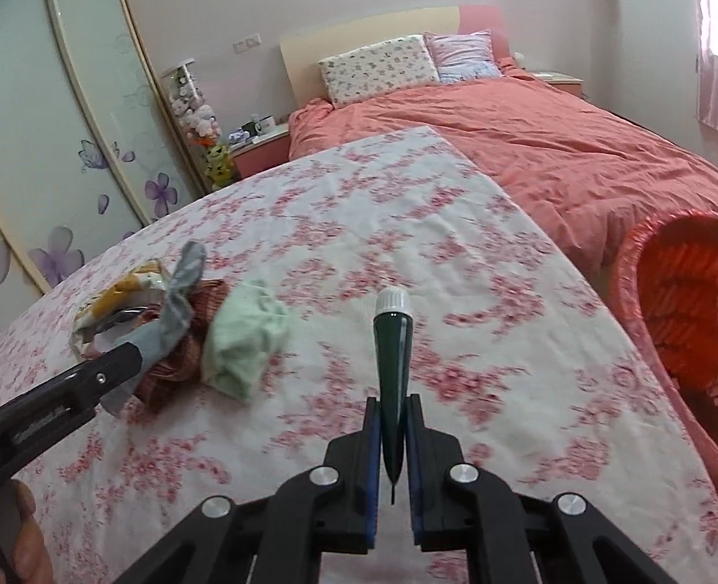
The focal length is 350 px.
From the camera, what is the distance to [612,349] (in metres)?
0.14

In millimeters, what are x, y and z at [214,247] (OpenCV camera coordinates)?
(-148, -48, 335)

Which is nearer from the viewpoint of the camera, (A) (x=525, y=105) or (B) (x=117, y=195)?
(A) (x=525, y=105)

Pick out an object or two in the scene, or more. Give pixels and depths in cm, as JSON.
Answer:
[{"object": "white cap", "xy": [393, 302], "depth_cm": 13.4}]

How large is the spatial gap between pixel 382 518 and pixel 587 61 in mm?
3316

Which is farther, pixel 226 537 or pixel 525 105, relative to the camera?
pixel 525 105

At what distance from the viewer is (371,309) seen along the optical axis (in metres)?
0.21

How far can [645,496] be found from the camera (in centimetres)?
8.5

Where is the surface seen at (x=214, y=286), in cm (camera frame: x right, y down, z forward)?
(-10.1, -0.5, 23.0)

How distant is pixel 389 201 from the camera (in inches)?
11.74

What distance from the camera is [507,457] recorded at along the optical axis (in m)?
0.12

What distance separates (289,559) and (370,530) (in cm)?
2.0

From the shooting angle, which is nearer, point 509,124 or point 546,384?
point 546,384

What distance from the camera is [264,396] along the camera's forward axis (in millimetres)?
180

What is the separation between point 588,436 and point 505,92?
1891mm

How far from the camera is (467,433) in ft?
0.44

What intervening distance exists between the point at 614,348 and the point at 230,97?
2.56 metres

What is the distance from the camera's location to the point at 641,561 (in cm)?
3.4
